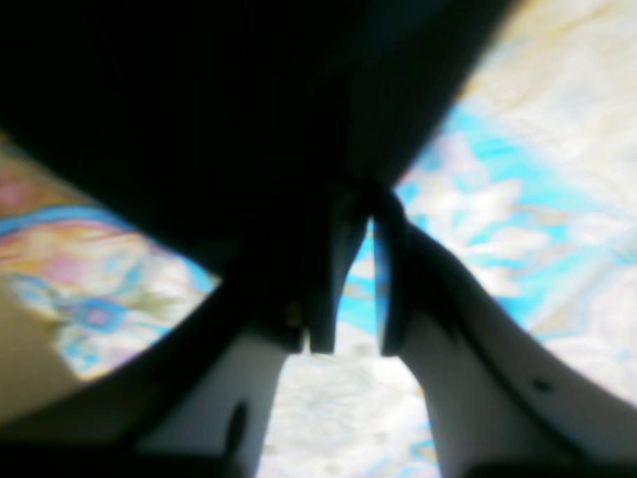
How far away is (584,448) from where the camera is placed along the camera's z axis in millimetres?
42

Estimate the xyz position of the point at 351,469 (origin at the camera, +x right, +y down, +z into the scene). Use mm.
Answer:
(17, 113, 188)

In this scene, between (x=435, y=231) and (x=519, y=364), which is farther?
(x=435, y=231)

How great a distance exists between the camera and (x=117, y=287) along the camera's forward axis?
14.7 cm

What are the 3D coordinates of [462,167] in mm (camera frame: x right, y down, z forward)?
(46, -23, 120)

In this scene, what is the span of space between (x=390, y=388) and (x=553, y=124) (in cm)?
11.9

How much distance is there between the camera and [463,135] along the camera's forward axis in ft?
0.379

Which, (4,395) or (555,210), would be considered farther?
(4,395)

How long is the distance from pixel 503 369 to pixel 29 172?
14.4 cm

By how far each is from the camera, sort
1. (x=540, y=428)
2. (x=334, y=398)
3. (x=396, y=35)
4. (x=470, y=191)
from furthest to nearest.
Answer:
(x=334, y=398), (x=470, y=191), (x=396, y=35), (x=540, y=428)

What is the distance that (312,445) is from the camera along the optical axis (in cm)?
18.2

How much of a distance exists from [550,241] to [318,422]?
0.406ft

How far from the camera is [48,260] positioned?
0.143 m

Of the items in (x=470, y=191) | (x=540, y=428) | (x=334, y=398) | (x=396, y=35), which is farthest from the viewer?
(x=334, y=398)

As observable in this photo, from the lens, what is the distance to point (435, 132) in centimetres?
11.2

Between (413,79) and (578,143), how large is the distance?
0.058 m

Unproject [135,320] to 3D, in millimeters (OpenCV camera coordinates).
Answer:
(-70, 31, 153)

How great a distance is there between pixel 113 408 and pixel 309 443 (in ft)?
0.491

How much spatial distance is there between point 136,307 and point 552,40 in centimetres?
16.3

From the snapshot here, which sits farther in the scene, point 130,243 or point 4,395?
point 4,395

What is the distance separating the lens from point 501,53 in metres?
0.105

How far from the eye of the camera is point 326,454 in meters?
0.184

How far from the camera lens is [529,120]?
0.113m
